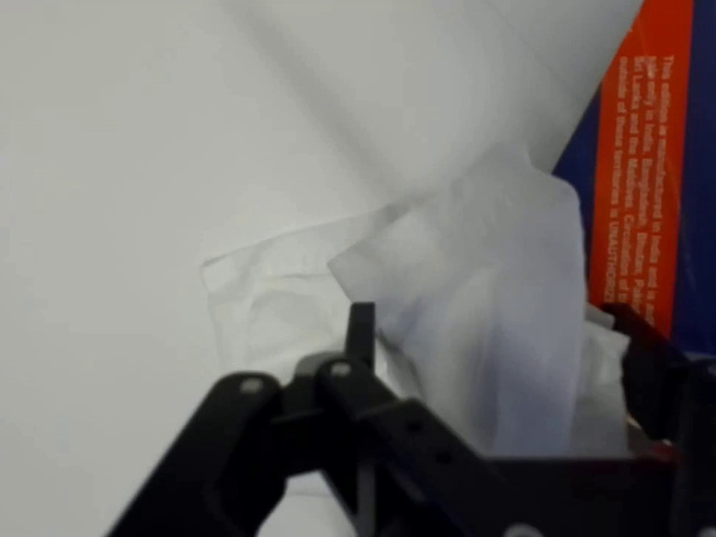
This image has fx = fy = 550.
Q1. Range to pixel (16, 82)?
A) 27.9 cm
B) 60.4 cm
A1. A

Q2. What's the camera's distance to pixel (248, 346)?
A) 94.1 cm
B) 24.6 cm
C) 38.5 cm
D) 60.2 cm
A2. B

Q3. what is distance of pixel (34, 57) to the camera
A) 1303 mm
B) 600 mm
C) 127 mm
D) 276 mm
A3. D

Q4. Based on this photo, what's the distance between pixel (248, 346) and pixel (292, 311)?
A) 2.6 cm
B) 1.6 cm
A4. A

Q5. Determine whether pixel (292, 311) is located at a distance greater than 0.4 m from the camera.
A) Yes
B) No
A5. B

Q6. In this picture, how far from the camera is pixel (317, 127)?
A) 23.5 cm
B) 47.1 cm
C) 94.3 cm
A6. A

